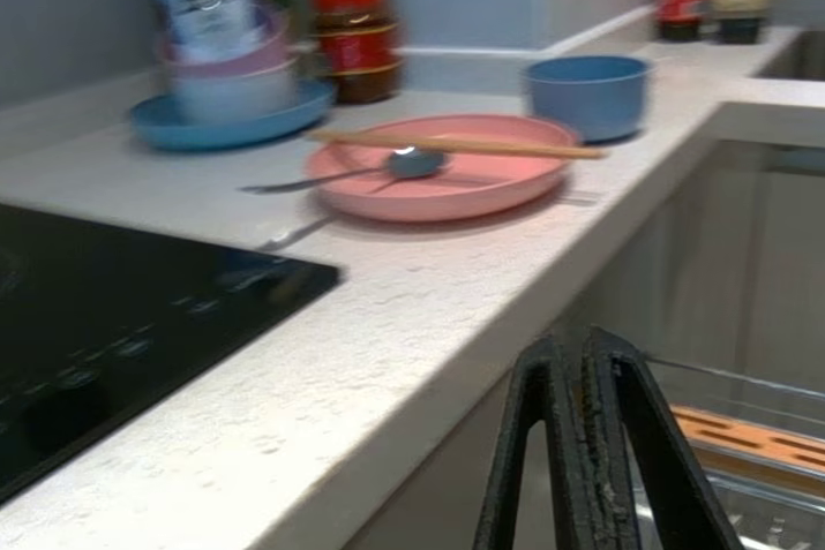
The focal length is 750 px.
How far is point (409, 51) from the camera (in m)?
0.818
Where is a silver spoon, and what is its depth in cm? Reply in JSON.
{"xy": [411, 163], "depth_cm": 54.6}
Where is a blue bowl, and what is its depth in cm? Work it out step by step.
Location: (586, 88)
Endpoints: (530, 99), (645, 99)
Span in the image = 645 - 530 = 115 px
Physical span ≈ 9.5 cm
Depth = focal length * physical span / span in the image = 750 * 9.5 / 115 = 62.0 cm
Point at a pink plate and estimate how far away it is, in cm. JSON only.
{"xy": [442, 197], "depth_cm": 46.2}
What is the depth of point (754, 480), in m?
0.712
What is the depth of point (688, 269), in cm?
84.3
